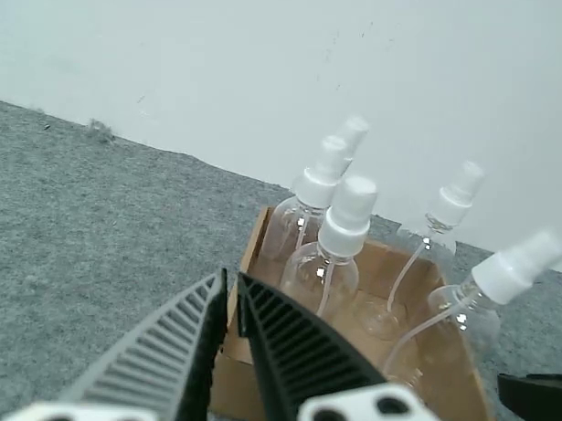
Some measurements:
Give the depth of the surface at x=22, y=55 relative to the camera. Reply in plain English.

The depth is 18.4 in.

10 in: is the surface at x=335, y=80 farther than that from the camera? Answer yes or no.

Yes.

Figure out whether the surface at x=246, y=224 or the surface at x=322, y=96 is nearer the camera. Reply in plain English.

That would be the surface at x=246, y=224.

Say the depth of the surface at x=268, y=166. Reply in plain English.

Depth: 19.4 in.

If I'm looking through this camera, how far away is the surface at x=43, y=222? Reply in plain English.

11.8 in from the camera.

How far away does the surface at x=456, y=162 sit from the point where this was shot? Reply in plain English.

It's roughly 18.0 in from the lens.

What is the true 3D distance from the surface at x=246, y=224 to the surface at x=268, y=166? Reply in plain English.

I'd say 5.2 in.

